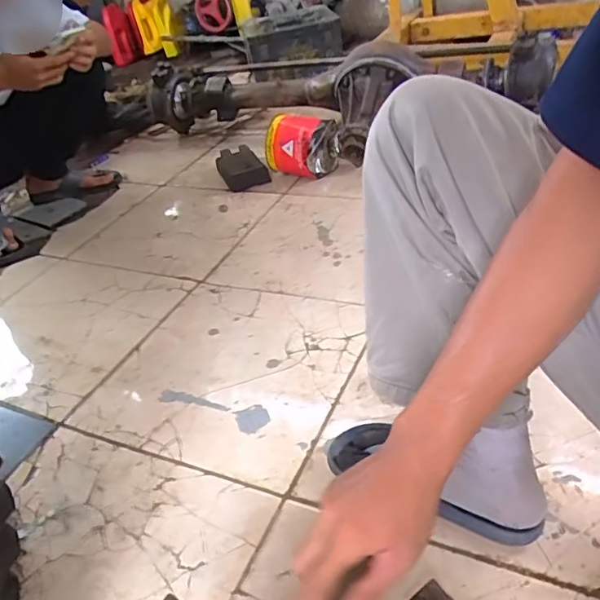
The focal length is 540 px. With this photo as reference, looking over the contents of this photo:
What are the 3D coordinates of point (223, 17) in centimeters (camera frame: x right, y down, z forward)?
(-35.5, -131.7, 252.3)

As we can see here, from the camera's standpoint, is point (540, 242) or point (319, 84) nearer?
point (540, 242)

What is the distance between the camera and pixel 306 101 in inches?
67.72

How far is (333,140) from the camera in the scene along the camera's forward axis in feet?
4.885

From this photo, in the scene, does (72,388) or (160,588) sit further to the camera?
(72,388)

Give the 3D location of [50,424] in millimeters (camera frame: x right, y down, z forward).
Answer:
(-396, 197, 859)

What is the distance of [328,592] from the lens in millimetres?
361

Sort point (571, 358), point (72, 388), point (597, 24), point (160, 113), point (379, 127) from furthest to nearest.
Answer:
point (160, 113), point (72, 388), point (379, 127), point (571, 358), point (597, 24)

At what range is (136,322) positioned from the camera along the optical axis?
41.53 inches

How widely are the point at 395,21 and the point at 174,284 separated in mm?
1288

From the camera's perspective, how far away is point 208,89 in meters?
1.748

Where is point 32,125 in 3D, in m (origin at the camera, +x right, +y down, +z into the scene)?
(-0.694, -0.451, 1.404)

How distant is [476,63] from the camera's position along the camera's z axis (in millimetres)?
1479

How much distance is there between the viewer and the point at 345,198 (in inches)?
54.51

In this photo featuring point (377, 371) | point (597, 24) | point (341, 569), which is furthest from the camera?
point (377, 371)

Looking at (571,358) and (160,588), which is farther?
(160,588)

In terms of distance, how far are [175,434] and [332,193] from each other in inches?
33.21

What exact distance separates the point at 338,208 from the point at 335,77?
1.647ft

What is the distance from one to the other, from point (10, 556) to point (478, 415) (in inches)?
15.84

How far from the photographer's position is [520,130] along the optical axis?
44.0 centimetres

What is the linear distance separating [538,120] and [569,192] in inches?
4.61

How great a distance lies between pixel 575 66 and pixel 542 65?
4.045ft

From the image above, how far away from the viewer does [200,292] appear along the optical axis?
111.9 centimetres
